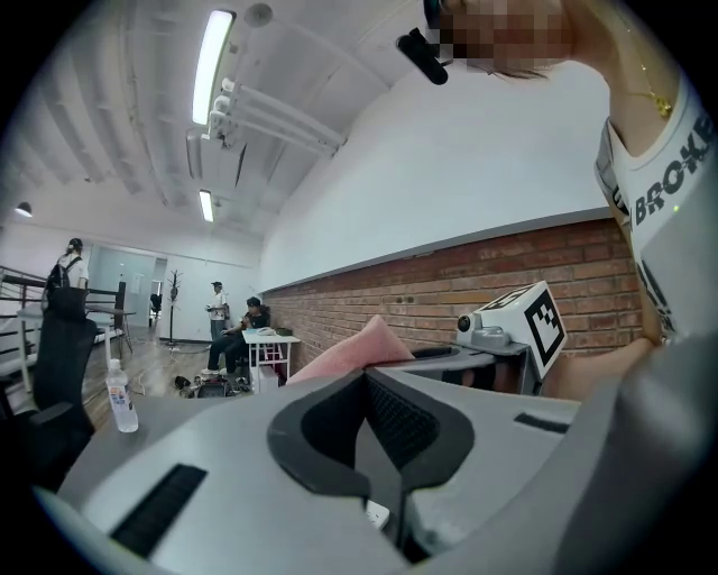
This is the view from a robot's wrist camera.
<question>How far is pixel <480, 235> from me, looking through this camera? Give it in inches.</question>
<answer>22.6 in, roughly.</answer>
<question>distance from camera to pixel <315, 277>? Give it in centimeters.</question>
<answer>Pixel <315, 277> sits about 169.0 cm away.</answer>
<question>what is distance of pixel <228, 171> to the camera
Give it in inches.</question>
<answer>Close to 72.3 in.</answer>
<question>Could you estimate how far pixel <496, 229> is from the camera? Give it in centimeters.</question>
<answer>It's 51.4 cm away.</answer>
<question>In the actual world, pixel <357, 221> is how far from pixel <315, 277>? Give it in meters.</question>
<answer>The distance is about 0.787 m.</answer>
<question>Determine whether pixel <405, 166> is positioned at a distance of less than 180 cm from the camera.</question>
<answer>Yep</answer>
